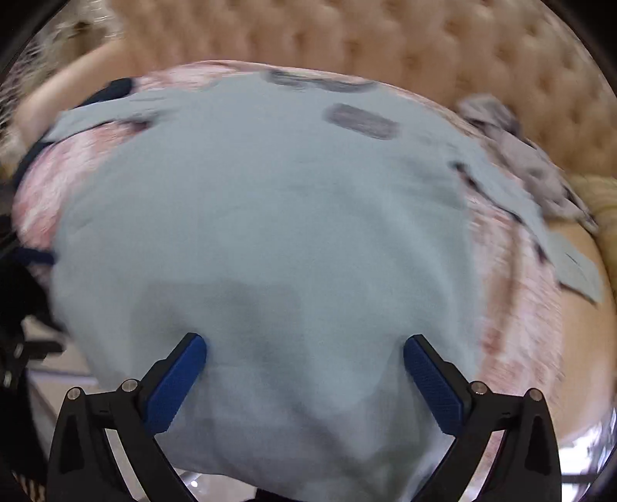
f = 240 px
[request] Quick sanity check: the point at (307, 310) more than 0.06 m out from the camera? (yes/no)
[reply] Yes.
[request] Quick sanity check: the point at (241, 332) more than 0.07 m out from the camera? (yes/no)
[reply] Yes.
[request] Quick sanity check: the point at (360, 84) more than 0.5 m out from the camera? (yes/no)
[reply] No.
